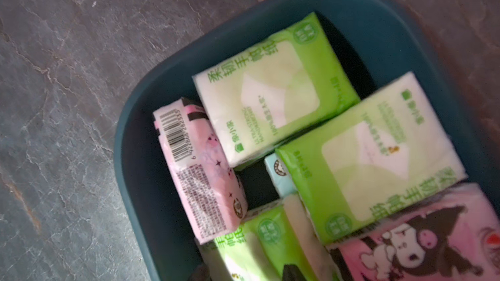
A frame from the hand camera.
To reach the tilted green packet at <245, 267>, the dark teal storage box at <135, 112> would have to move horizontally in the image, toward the right.
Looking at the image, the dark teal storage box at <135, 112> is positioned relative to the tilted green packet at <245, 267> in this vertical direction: up.
